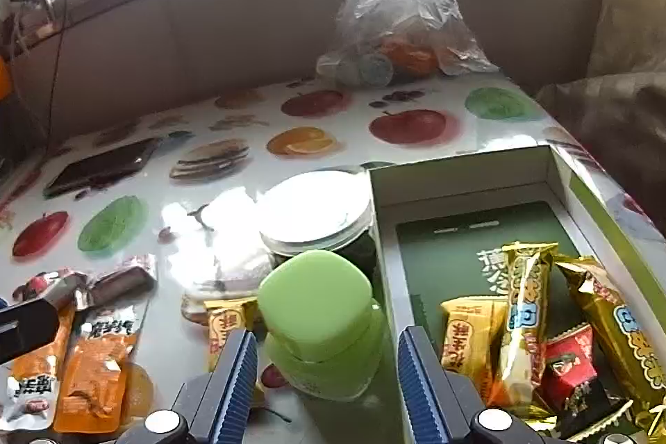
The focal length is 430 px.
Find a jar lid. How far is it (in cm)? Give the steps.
Location: (315, 210)
Opposite edges: (258, 220), (372, 203)
Size in the image = sqrt((372 - 258)^2 + (220 - 203)^2) = 115 px
Actual size: about 6.7 cm
Depth = focal length * actual size / size in the image = 430 * 6.7 / 115 = 25.1 cm
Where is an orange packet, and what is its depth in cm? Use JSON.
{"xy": [95, 377], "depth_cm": 23.7}
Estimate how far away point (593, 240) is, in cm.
24.4
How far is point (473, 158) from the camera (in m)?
0.301
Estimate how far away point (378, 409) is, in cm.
20.3
